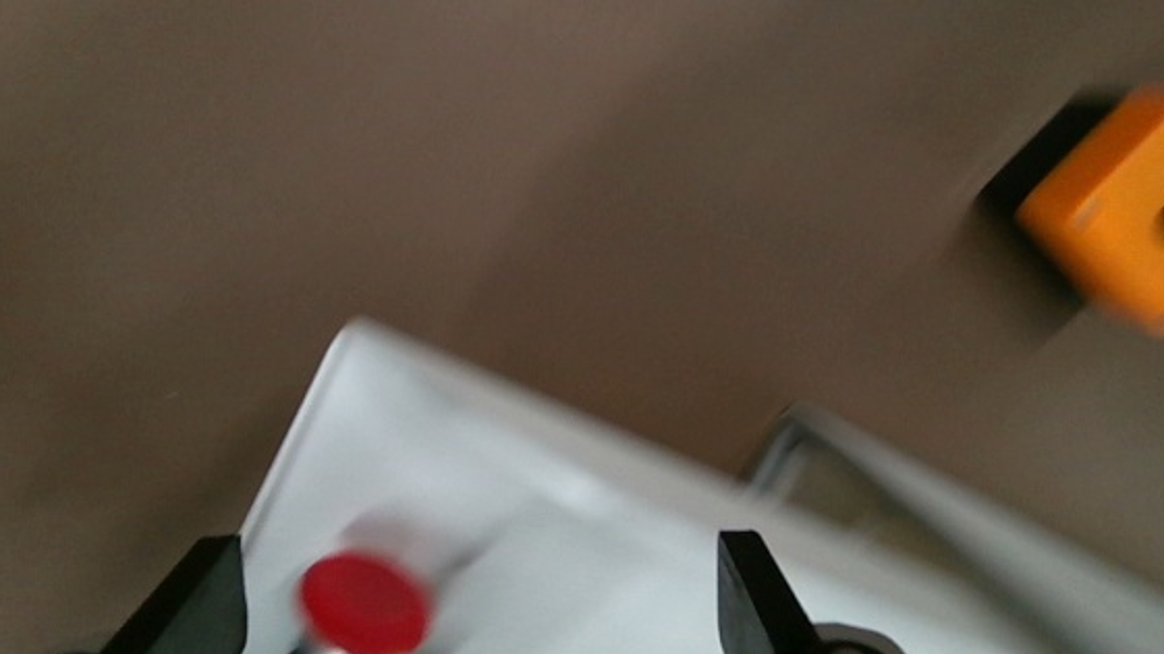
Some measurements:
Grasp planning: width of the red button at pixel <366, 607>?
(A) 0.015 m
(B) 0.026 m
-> (B) 0.026 m
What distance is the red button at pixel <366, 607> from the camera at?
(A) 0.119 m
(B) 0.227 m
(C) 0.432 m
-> (B) 0.227 m
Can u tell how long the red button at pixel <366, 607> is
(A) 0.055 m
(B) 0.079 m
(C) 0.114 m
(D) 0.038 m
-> (D) 0.038 m
